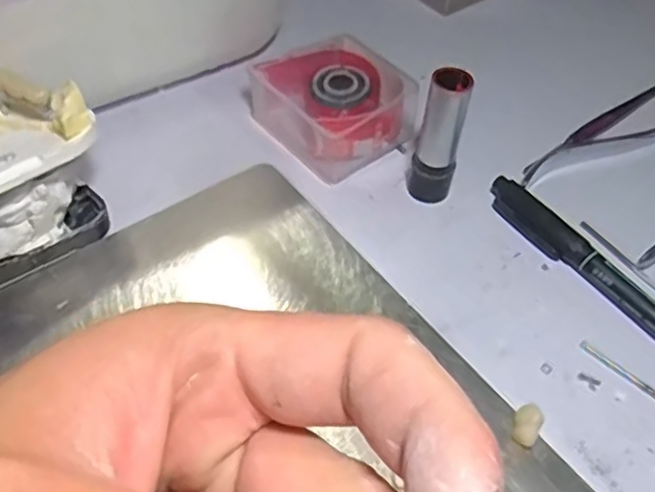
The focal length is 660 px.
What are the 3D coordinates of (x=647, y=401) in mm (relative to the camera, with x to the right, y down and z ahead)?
(112, 54, 230)

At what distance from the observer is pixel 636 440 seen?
0.221 metres

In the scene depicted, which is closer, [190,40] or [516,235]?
[516,235]

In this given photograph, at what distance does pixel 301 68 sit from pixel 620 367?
183 mm

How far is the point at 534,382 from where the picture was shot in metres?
0.233

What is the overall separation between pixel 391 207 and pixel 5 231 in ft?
0.507

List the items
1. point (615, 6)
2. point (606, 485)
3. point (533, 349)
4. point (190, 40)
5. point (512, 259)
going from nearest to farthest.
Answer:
point (606, 485) < point (533, 349) < point (512, 259) < point (190, 40) < point (615, 6)

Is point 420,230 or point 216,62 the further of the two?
point 216,62

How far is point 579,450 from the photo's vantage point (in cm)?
21.9

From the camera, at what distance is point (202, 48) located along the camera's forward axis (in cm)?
32.0

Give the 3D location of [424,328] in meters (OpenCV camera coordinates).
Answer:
(0.036, 0.031, 0.245)

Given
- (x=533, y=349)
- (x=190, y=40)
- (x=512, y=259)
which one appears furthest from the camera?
(x=190, y=40)

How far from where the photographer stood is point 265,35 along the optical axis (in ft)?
1.122

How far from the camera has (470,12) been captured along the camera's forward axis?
15.93 inches

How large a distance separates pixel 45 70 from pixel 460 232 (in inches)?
7.33

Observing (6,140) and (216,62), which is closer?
(6,140)

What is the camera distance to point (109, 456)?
114 millimetres

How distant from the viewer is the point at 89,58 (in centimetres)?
28.2

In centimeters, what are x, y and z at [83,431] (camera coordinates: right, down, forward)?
(-4.2, 3.2, 11.4)

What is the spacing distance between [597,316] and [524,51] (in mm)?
212

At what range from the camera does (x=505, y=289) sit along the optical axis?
0.851 feet

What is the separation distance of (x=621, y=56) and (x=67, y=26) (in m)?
0.314

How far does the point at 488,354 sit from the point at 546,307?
3.3 cm
